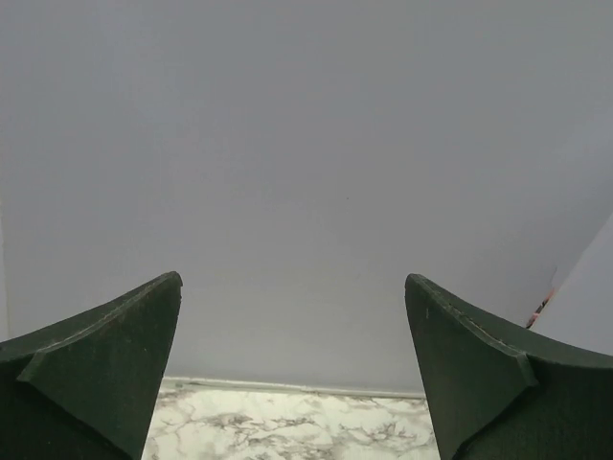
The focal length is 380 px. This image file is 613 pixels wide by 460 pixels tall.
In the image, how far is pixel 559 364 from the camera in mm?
60

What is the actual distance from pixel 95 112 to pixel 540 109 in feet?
2.550

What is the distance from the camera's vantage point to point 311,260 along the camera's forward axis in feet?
2.542

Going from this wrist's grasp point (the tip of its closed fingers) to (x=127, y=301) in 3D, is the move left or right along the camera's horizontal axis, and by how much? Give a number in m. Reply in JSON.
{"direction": "left", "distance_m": 0.047}

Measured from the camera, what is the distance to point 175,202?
65.9 centimetres

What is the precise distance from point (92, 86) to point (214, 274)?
0.380 meters

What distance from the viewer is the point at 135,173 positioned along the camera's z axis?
62.1cm

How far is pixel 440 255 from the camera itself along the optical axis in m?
0.836

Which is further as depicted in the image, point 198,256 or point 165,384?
point 165,384

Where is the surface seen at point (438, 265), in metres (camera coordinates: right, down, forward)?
(0.291, 0.071, 0.850)

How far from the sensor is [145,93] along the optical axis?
0.565 metres

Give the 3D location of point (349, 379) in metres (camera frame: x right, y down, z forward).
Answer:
(0.101, 0.371, 0.964)

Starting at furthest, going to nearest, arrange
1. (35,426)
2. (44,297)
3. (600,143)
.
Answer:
1. (600,143)
2. (44,297)
3. (35,426)

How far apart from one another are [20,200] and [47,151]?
10.1 cm

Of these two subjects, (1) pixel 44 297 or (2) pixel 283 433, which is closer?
(1) pixel 44 297

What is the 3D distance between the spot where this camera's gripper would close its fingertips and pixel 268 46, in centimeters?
52.1

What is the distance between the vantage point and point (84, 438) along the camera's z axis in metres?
0.085

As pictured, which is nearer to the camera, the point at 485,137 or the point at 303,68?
the point at 303,68

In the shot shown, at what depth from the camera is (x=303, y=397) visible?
0.903 m

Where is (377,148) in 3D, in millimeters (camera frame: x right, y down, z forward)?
(124, -157, 682)

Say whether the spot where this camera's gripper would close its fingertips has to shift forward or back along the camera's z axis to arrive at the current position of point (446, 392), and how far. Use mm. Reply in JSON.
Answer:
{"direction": "back", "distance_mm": 44}

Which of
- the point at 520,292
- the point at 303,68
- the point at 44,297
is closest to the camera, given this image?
the point at 303,68

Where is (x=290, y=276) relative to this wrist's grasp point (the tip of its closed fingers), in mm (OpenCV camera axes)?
(-33, 68, 636)

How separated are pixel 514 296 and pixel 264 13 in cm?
86.3

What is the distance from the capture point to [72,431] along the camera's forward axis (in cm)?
8.1

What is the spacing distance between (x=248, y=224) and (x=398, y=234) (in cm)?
31.2

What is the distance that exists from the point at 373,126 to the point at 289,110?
0.493 feet
